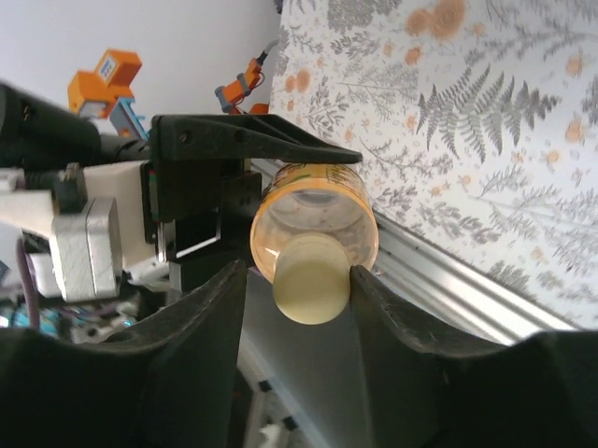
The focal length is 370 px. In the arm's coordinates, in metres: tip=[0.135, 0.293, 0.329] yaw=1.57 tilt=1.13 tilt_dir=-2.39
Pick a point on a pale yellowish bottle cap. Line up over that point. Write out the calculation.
Pale yellowish bottle cap: at (312, 278)
Going straight down, the gripper lands at: (296, 269)
Gap right in the picture ≈ 0.015 m
Gap up in the picture ≈ 0.001 m
Picture right, in the arm's axes = (cos(yaw), sin(yaw)) = (cos(1.57), sin(1.57)) = (0.001, 1.000)
Picture up, in the arm's axes = (-sin(yaw), cos(yaw)) = (-1.000, 0.001)
Move = gap right * picture right + gap up * picture up = 0.015 * (0.001, 1.000) + 0.001 * (-1.000, 0.001) = (-0.001, 0.015) m
Target = tip + move = (0.135, 0.293) + (-0.001, 0.015) = (0.134, 0.308) m
Distance to move = sqrt((-0.001)^2 + 0.015^2) = 0.015 m
Lined up already (within 0.02 m)? 0.015 < 0.02, so yes
